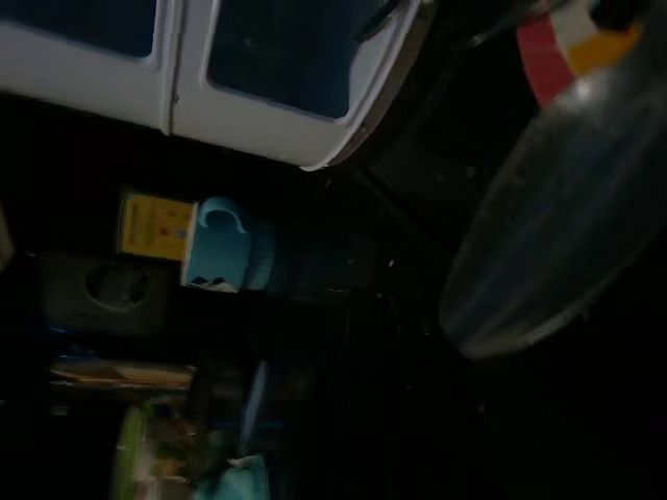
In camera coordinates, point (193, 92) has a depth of 22.3 centimetres.
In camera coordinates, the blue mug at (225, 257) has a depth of 41.2 centimetres.
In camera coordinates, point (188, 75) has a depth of 21.2 centimetres.
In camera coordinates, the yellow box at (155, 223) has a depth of 50.8 centimetres.
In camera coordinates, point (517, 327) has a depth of 9.6 centimetres.
